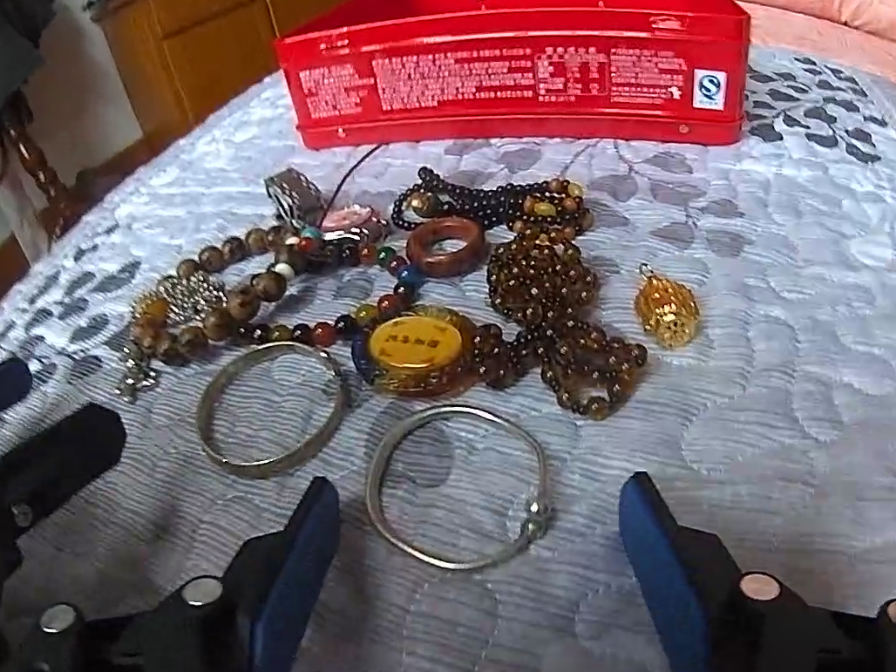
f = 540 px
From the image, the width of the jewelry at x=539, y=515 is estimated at 4.5cm.
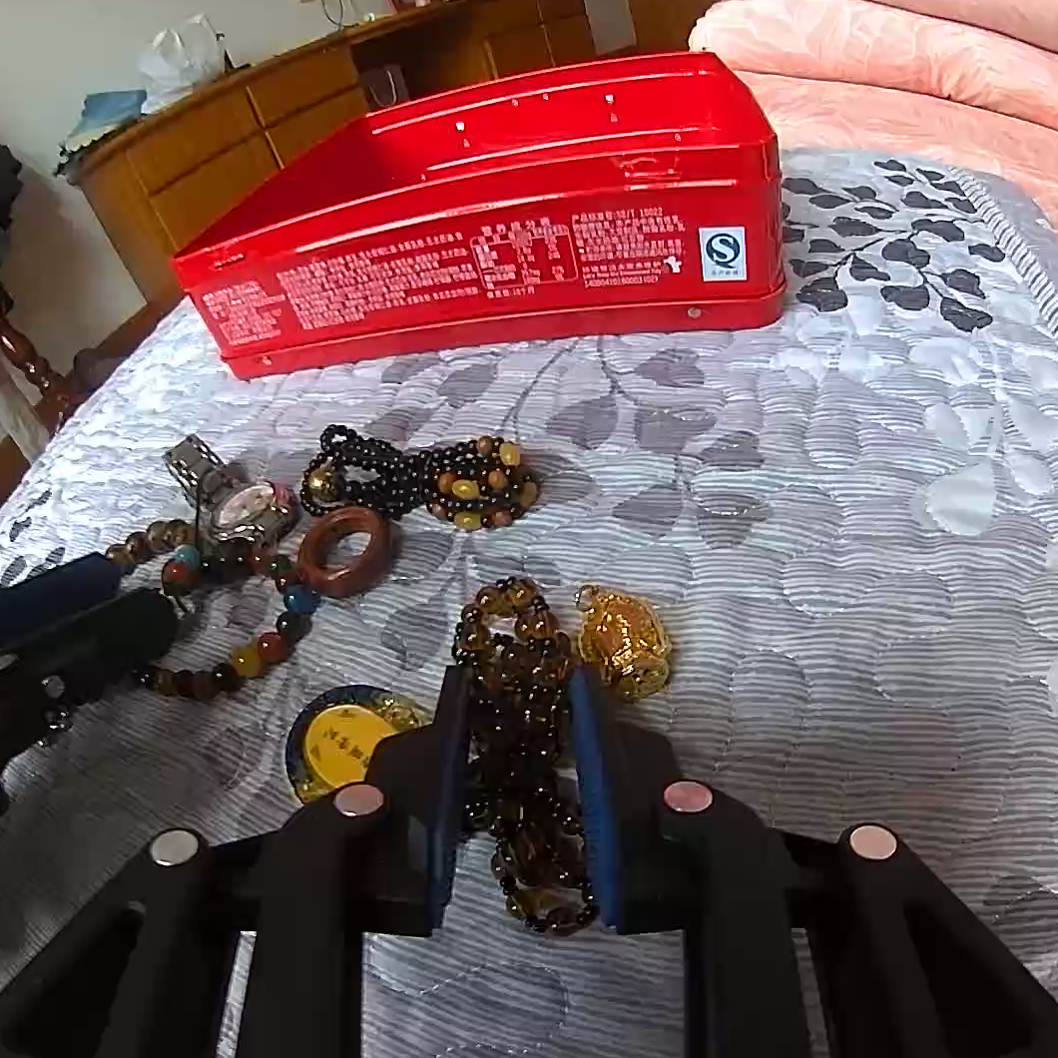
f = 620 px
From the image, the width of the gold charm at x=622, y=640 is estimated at 2.0cm.
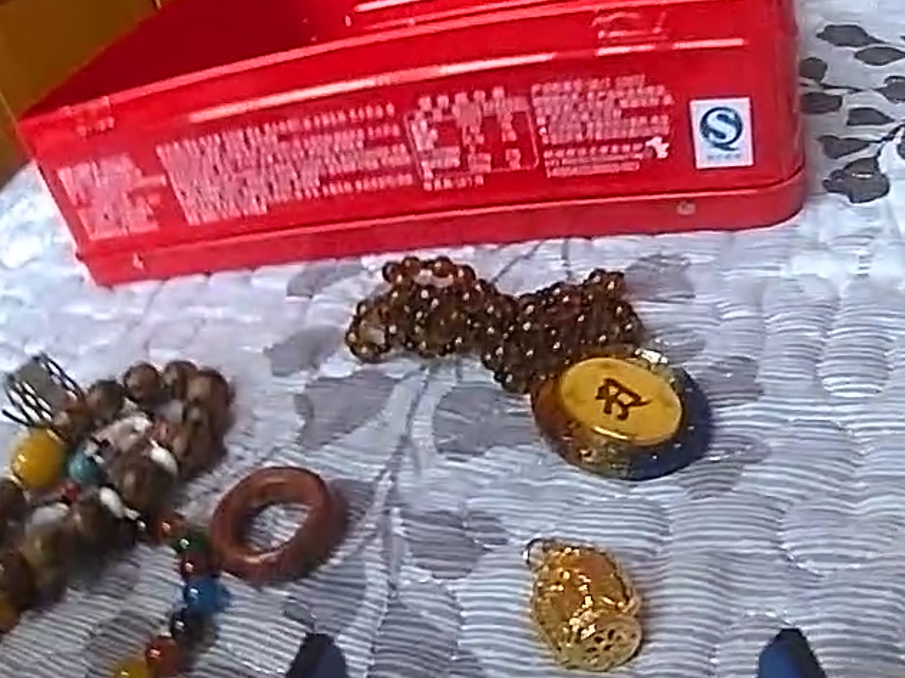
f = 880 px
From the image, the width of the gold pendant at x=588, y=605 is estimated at 2.0cm.
